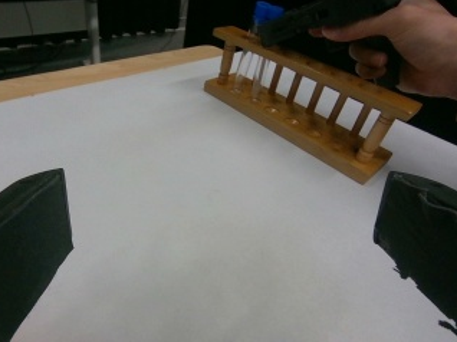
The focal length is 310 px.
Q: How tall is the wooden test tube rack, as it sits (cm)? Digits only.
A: 8.6
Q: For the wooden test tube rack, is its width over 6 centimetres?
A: Yes.
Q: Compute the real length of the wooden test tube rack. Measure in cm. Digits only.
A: 21.4
